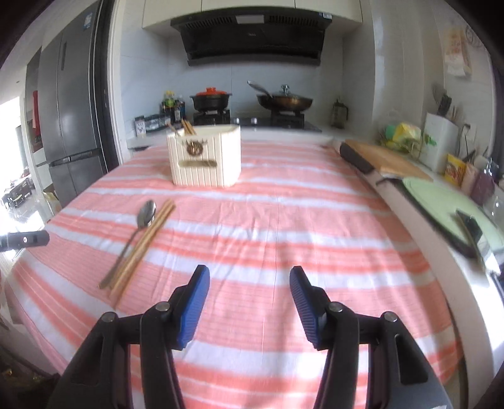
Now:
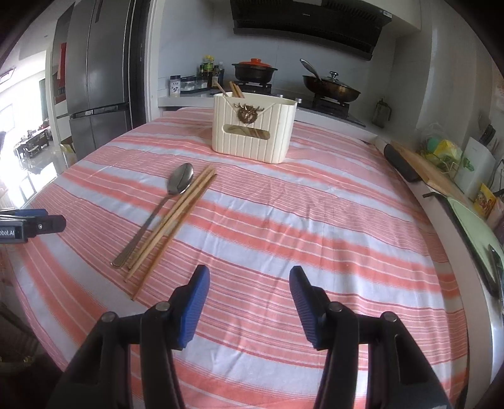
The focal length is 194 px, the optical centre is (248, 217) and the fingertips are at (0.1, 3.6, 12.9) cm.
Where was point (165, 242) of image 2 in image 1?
[136, 264]
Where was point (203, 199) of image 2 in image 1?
[164, 227]
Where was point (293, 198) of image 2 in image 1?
[240, 214]
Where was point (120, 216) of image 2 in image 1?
[103, 250]
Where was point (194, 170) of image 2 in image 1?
[157, 205]
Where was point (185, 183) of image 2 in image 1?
[150, 217]
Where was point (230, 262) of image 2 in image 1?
[185, 273]
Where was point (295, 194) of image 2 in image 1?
[243, 211]
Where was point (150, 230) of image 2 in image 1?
[125, 257]
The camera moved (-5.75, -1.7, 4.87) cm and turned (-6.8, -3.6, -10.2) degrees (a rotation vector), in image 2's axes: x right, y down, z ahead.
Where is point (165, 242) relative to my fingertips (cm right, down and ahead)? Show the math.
Match in image 1: (136, 264)
Lens distortion: too large to triangulate
Depth ≈ 20.6 cm
Right of the camera ≈ -9.5 cm
Down from the camera ≈ 2.8 cm
Offset = (right, down, depth) − fingertips = (-9.5, 2.8, 20.6) − (0.1, 3.6, 12.9) = (-9.6, -0.8, 7.7) cm
Between the fingers? no
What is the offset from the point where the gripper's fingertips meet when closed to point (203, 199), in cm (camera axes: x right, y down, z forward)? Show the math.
Match in image 1: (164, 227)
Lens distortion: too large to triangulate
Depth ≈ 27.2 cm
Right of the camera ≈ -6.6 cm
Down from the camera ≈ -2.6 cm
Offset = (right, down, depth) − fingertips = (-6.6, -2.6, 27.2) − (0.1, 3.6, 12.9) = (-6.7, -6.2, 14.3) cm
Between the fingers? no
